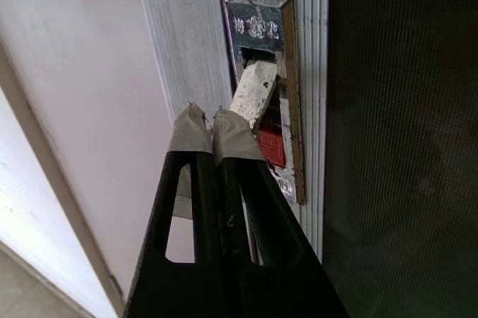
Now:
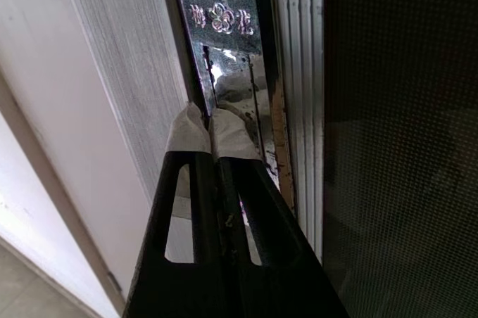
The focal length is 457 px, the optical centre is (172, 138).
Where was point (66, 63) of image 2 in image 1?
[84, 70]
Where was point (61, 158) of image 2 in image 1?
[71, 161]
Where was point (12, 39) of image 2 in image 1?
[33, 47]
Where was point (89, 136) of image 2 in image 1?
[101, 140]
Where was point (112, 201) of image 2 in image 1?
[120, 203]
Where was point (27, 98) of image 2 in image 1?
[42, 103]
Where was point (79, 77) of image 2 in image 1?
[96, 84]
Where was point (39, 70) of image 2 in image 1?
[57, 76]
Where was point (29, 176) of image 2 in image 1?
[38, 179]
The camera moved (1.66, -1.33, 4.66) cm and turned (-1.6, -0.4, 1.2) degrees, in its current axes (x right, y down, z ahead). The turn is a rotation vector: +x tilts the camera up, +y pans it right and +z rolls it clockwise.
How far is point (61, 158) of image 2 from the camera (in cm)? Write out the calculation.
Same point in image 1: (71, 161)
Lens distortion: small
Corrected for the turn = (71, 161) rotated by (1.6, 0.4, -1.2) degrees = (75, 150)
Shift in x = 75 - 61 = 14 px
Pixels from centre = 75 - 172 = -97 px
Depth = (focal length * move right - pixels from centre * move ahead) / shift = (457 * 1.66 - (-97) * 4.66) / 14 = (758.62 - (-452.02)) / 14 = 1210.64 / 14 = 86.5 cm
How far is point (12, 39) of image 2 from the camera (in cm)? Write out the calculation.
Same point in image 1: (33, 47)
Lens distortion: small
Corrected for the turn = (33, 47) rotated by (1.6, 0.4, -1.2) degrees = (34, 37)
Shift in x = 34 - 12 = 22 px
Pixels from centre = 34 - 172 = -138 px
Depth = (focal length * move right - pixels from centre * move ahead) / shift = (457 * 1.66 - (-138) * 4.66) / 22 = (758.62 - (-643.08)) / 22 = 1401.7 / 22 = 63.7 cm
